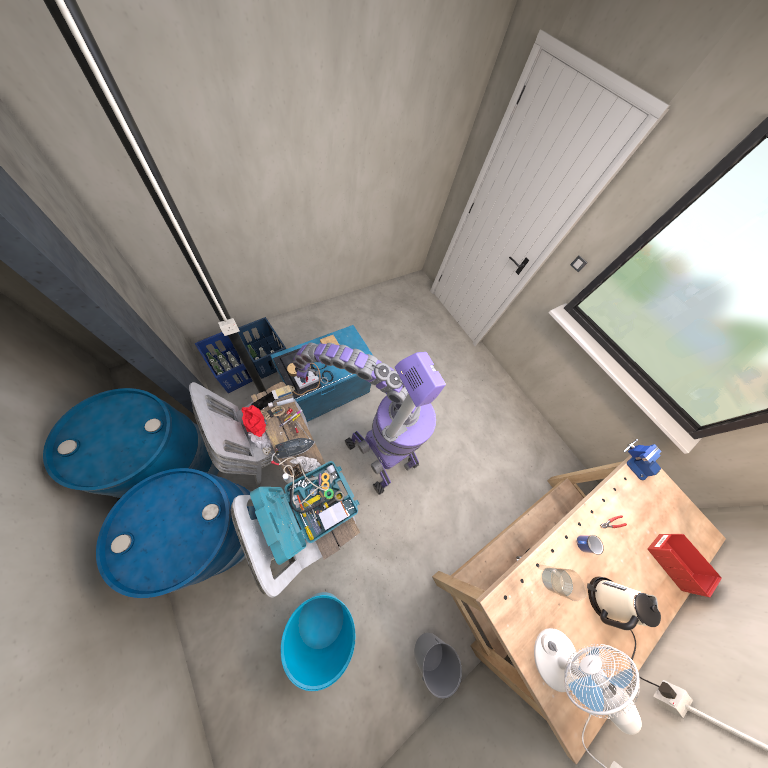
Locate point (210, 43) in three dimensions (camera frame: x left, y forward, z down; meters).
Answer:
(0.788, 1.259, -1.546)

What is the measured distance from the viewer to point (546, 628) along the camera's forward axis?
1291 mm

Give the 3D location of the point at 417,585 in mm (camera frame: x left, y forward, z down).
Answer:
(-245, 2026, 1472)

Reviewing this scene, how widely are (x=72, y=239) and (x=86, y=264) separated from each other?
0.346ft

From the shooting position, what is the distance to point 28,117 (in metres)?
1.170

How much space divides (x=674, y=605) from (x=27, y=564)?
2.942m

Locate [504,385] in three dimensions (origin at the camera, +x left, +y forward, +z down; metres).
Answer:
(-1.286, 2.960, 0.016)

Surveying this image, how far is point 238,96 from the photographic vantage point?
144.2cm

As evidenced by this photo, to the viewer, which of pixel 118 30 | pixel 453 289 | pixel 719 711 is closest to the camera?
pixel 719 711

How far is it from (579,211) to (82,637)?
11.132 feet

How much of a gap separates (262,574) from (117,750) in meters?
0.878

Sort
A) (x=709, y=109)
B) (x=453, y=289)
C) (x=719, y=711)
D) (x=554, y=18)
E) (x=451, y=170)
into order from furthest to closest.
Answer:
(x=453, y=289)
(x=451, y=170)
(x=554, y=18)
(x=709, y=109)
(x=719, y=711)

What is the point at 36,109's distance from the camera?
3.821ft

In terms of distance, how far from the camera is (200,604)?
1785mm

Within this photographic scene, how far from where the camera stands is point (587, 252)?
195.7 centimetres

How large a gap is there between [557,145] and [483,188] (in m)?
0.615

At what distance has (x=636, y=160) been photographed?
5.174ft

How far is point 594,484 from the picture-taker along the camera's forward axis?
2.619 m

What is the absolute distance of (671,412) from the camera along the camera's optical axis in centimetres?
185.2

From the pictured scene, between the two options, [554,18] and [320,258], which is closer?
[554,18]

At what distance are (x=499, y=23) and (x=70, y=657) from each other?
3978 mm

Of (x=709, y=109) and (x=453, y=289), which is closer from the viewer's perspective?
(x=709, y=109)

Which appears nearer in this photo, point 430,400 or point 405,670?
point 430,400
